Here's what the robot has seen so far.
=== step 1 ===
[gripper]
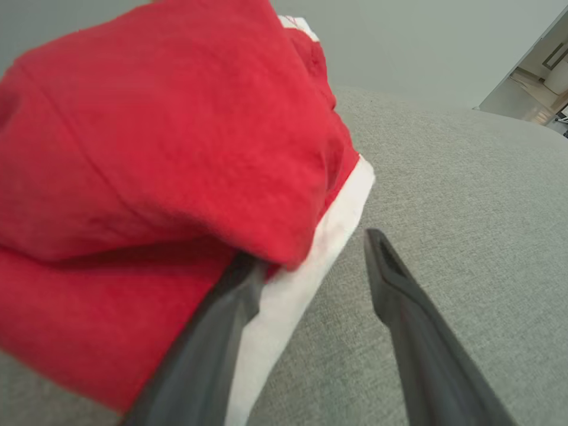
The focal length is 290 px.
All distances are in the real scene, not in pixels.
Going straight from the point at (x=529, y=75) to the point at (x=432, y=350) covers 519.1 centimeters.
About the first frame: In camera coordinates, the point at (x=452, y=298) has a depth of 16.1 centimeters.
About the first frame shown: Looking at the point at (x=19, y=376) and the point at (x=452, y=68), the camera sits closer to the point at (x=19, y=376).
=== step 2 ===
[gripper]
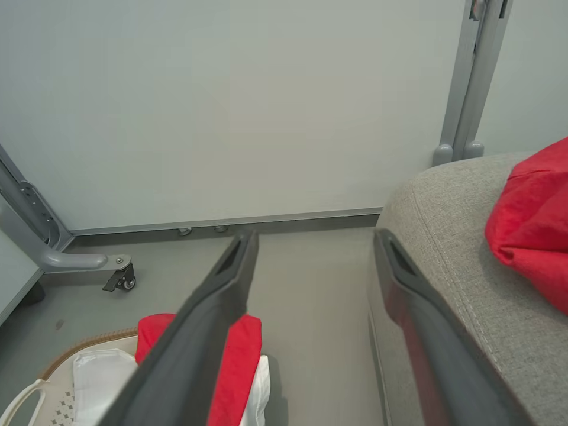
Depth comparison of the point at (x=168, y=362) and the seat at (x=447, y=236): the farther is the seat at (x=447, y=236).
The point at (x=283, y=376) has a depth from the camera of 50.4 centimeters.
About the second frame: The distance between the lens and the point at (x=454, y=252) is 24.8 centimeters.
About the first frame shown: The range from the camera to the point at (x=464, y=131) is 34.5 centimeters.
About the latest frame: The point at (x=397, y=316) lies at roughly 8.0 centimeters from the camera.
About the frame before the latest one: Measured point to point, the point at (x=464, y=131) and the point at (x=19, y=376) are 43.2 centimeters apart.
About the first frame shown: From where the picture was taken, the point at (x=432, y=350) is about 6.2 centimeters away.
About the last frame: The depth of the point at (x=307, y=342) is 54.4 centimeters.
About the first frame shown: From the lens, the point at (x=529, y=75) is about 358.1 centimeters away.
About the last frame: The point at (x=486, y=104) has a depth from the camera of 53.8 centimeters.
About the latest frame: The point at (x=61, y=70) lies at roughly 54.6 centimeters from the camera.
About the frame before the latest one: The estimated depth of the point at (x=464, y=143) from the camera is 31.7 centimeters.
